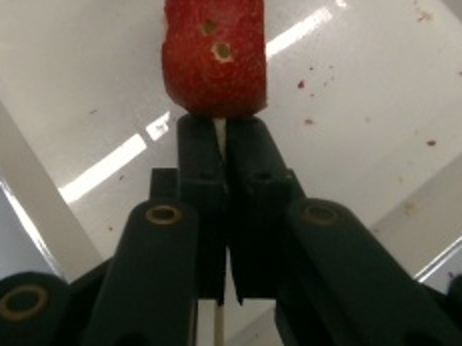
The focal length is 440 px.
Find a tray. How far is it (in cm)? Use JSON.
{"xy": [423, 115], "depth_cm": 13.1}
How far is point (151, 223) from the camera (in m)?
0.067
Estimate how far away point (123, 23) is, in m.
0.136
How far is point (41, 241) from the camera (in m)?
0.107
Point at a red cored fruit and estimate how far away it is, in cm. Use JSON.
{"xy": [215, 45], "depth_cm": 8.2}
